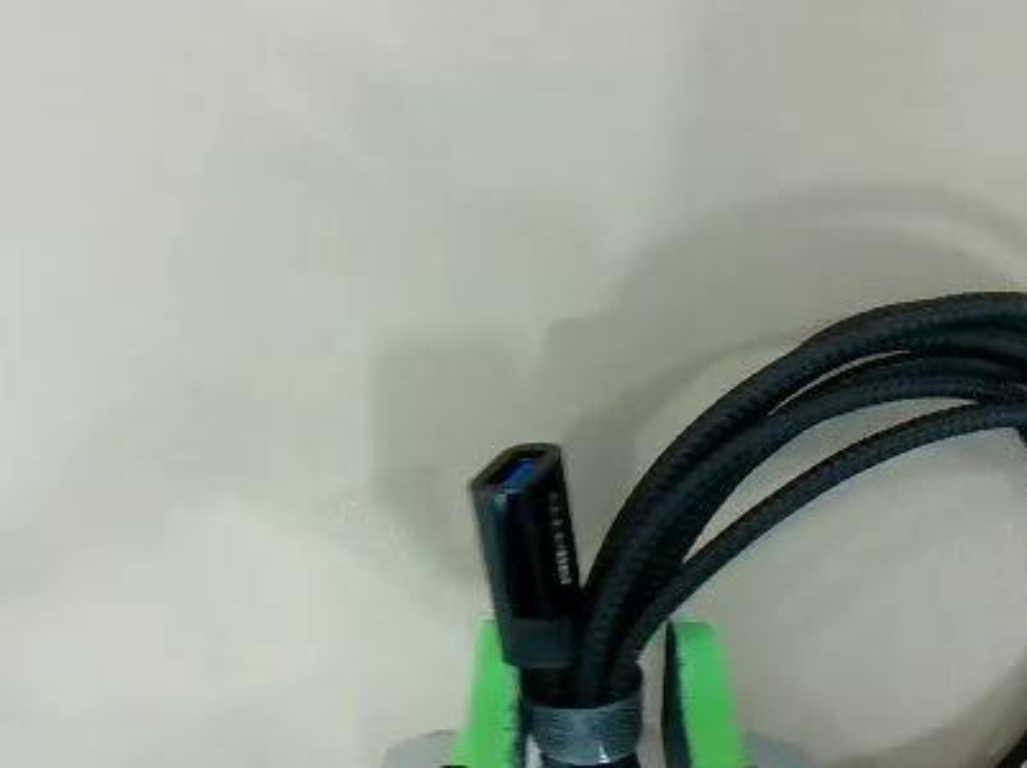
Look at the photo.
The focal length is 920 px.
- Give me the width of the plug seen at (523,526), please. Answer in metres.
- Around 0.012 metres.
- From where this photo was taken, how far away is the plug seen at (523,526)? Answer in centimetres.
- Around 11.8 centimetres.
